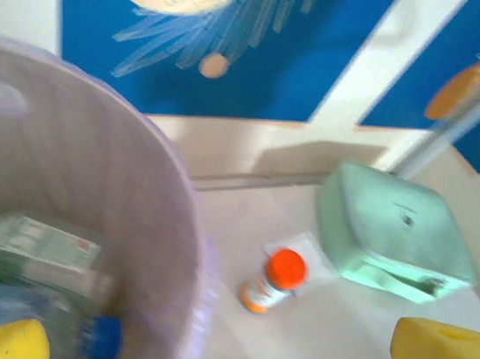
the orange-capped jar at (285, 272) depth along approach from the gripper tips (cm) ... 28.6
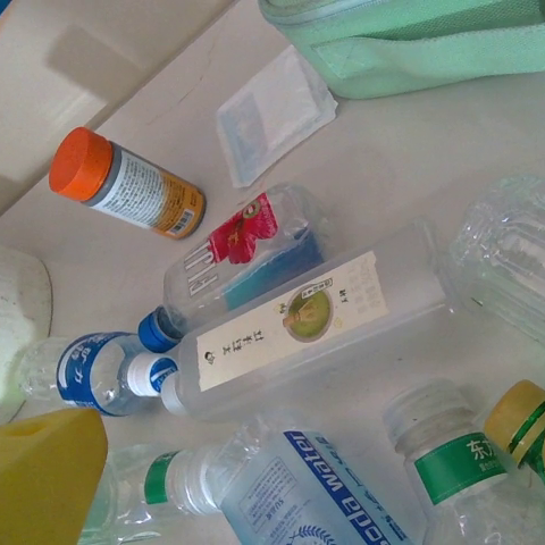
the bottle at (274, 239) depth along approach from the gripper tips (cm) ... 17.3
